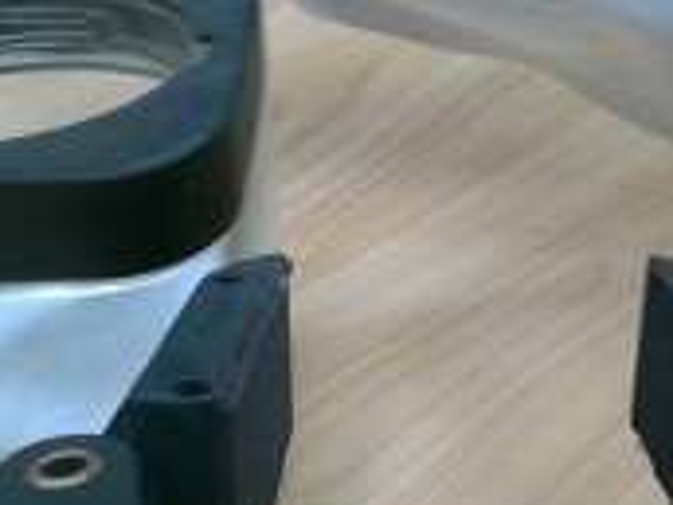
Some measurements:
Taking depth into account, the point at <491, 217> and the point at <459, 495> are 10 cm apart.
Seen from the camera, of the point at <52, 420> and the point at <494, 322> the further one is the point at <494, 322>.
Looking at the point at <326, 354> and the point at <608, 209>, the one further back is the point at <608, 209>.
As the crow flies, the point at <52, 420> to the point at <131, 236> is 4 cm.
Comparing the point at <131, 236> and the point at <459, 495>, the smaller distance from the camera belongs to the point at <131, 236>.
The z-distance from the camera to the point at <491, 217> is 23 cm.
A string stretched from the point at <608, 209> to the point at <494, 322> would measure 6 cm.
